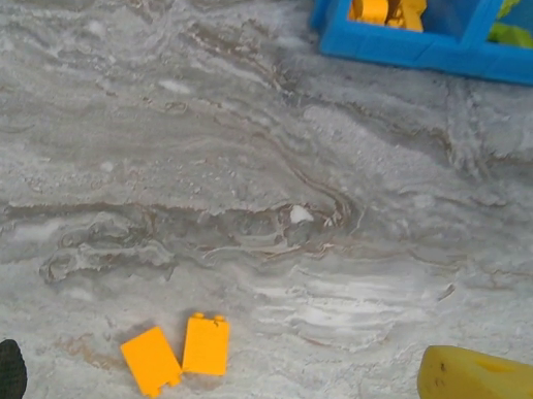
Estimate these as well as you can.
Horizontal alignment with the orange lego brick at <148, 354> requires moving which way, left or right?
left

How far forward must the end effector still travel before its fingertips come level with the orange lego brick at <148, 354>, in centimeters? Leave out the unit.
14.9

